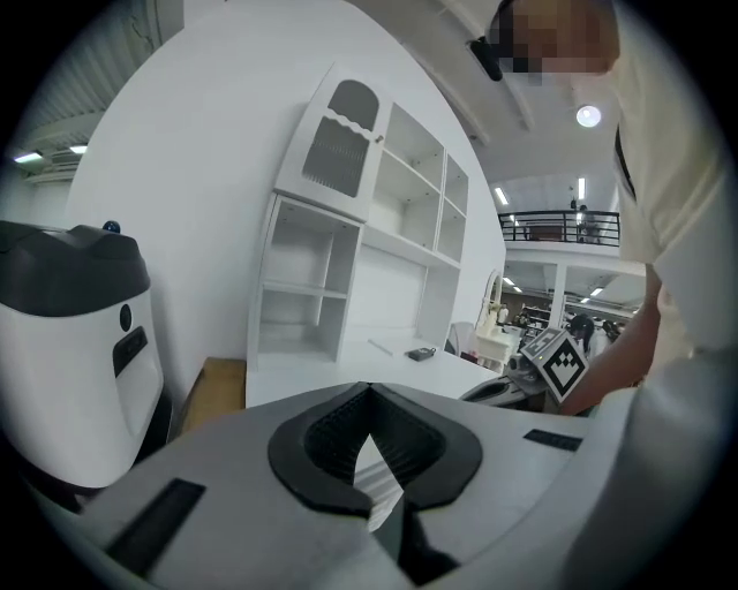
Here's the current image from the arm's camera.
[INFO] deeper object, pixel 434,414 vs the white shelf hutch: the white shelf hutch
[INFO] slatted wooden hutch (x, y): not in the image
